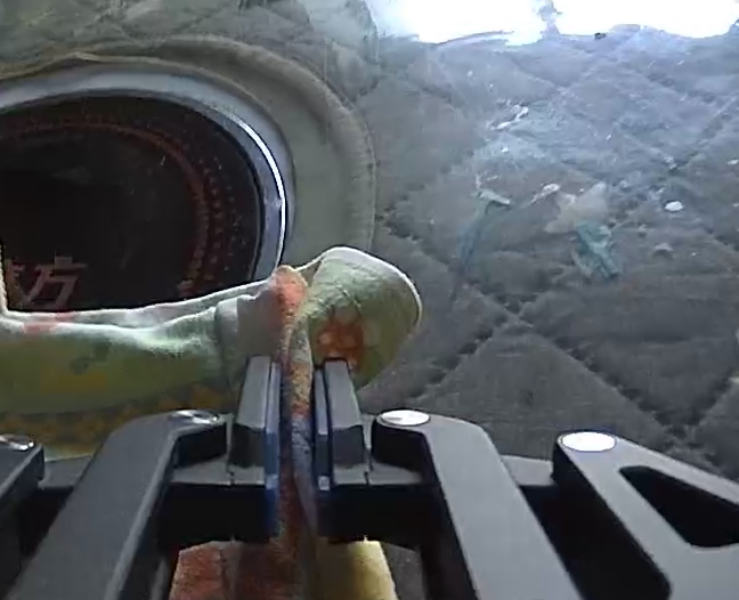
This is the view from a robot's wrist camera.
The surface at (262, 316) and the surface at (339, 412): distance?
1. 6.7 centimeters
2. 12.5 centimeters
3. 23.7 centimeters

1

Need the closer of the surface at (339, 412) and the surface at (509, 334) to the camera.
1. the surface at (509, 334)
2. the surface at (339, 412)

2

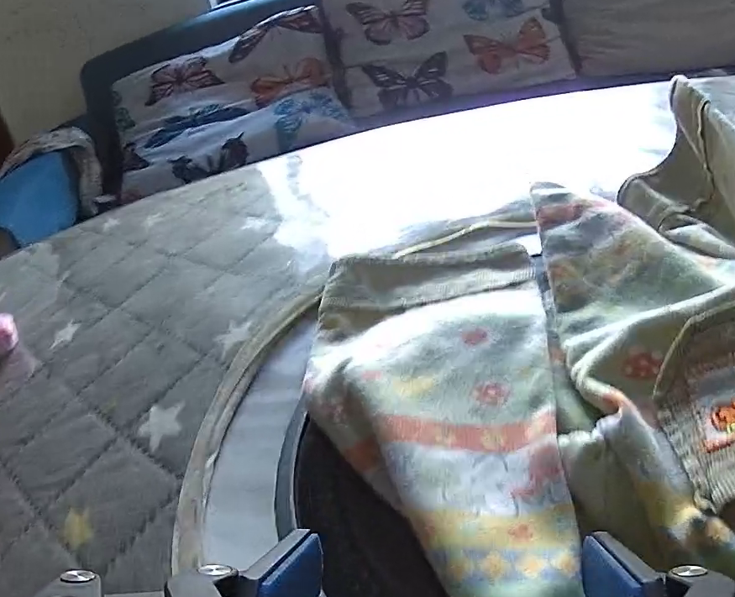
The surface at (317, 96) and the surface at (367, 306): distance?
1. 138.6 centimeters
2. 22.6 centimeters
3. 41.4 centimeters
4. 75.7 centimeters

1

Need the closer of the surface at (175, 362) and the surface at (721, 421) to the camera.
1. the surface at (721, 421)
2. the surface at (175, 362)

1

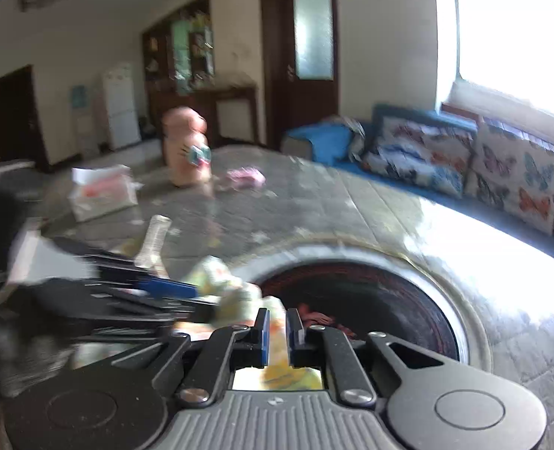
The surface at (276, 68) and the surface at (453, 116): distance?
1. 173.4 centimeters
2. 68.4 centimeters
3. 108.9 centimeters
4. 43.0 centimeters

1

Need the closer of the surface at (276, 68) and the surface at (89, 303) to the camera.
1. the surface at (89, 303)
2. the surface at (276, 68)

1

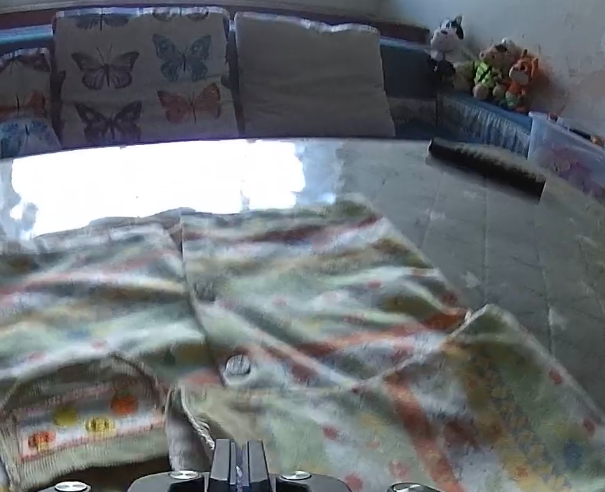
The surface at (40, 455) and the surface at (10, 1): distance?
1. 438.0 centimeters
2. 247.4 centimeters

2

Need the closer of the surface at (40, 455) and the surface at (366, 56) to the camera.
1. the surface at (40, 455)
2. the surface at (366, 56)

1

